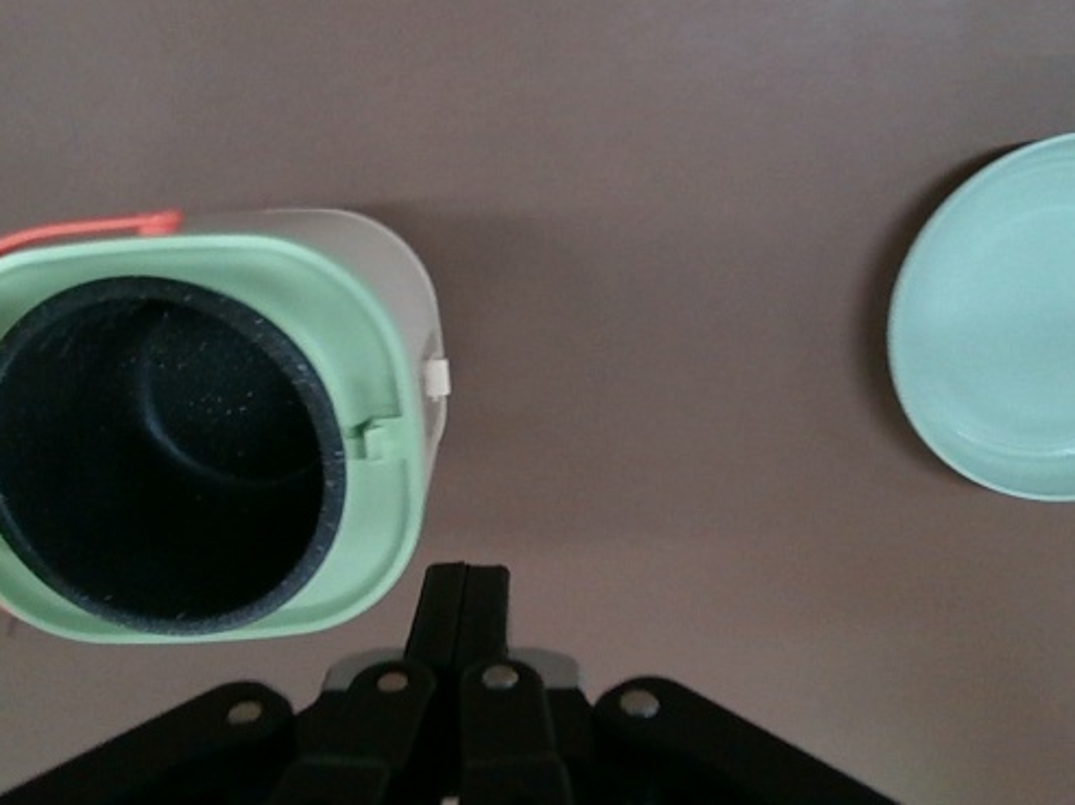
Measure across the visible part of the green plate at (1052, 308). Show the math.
Physical span ≈ 19.5 cm
Edges: (1051, 140), (1051, 498)
Span in the image = 498 − 140 = 358 px
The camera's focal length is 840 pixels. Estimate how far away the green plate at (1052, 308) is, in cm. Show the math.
Depth = focal length × physical span ÷ span in the image = 840 × 19.5 ÷ 358 = 45.8 cm
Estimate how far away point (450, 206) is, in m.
0.459
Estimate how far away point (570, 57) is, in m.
0.440
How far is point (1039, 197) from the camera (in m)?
0.439
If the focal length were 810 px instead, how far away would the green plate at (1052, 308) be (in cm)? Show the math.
Depth = focal length × physical span ÷ span in the image = 810 × 19.5 ÷ 358 = 44.1 cm
